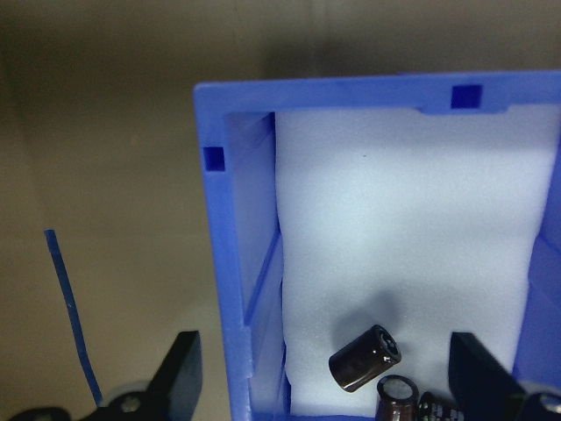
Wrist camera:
Not the pixel distance, the real one: how far is point (310, 389) from the cylinders seen at (365, 358)? Give it in meters.
Roughly 0.069 m
Camera-to-cylinders seen at (365, 358) range? Give it in meters.
Roughly 0.284 m
At what distance from the camera does point (27, 346) appear? Give it in meters.
Roughly 0.389 m
Give me the range from the camera to point (117, 46). Give it in meters.
Roughly 0.289 m
camera to point (52, 313) distance pls
Give it in meters.
Roughly 0.373 m
Tell me the distance from the viewpoint to point (109, 390). Give it in meters.
Roughly 0.393 m
Is point (310, 389) more distant from the camera than 0.2 m? Reply YES or NO.
YES
